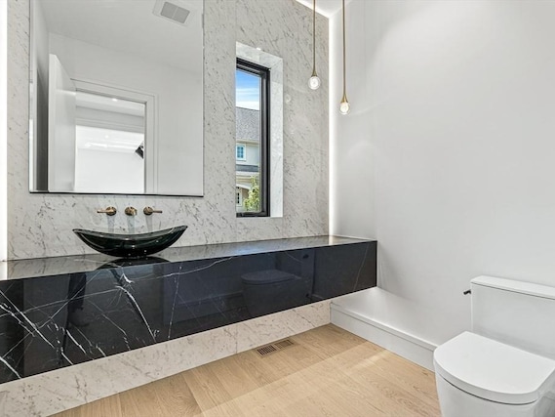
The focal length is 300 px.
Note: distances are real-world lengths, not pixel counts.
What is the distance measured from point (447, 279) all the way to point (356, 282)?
1.98 ft

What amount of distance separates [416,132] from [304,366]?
1.81 metres

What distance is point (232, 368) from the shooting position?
2.10 metres

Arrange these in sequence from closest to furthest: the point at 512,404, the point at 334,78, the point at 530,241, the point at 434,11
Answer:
the point at 512,404, the point at 530,241, the point at 434,11, the point at 334,78

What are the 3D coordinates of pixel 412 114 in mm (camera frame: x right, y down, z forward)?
(950, -660, 2096)

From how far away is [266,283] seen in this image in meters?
1.80

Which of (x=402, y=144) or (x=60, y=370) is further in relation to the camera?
(x=402, y=144)

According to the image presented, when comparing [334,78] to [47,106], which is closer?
[47,106]

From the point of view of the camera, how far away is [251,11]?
236 cm

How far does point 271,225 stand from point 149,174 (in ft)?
3.26

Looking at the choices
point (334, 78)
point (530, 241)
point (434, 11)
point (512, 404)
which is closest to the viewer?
point (512, 404)

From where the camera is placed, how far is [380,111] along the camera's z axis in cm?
232

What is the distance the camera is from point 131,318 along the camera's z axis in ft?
4.54

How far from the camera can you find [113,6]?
1891 mm

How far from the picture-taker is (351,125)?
259cm

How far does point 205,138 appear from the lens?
85.6 inches

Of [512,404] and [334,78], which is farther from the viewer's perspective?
[334,78]

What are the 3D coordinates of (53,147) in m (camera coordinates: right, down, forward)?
(-1.26, -0.34, 1.74)

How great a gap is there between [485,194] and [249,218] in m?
1.58

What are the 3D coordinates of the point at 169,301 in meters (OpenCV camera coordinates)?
(-0.52, 0.45, 1.47)

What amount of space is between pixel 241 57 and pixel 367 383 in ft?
8.44

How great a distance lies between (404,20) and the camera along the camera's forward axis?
2142mm

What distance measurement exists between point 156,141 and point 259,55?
1.14 metres
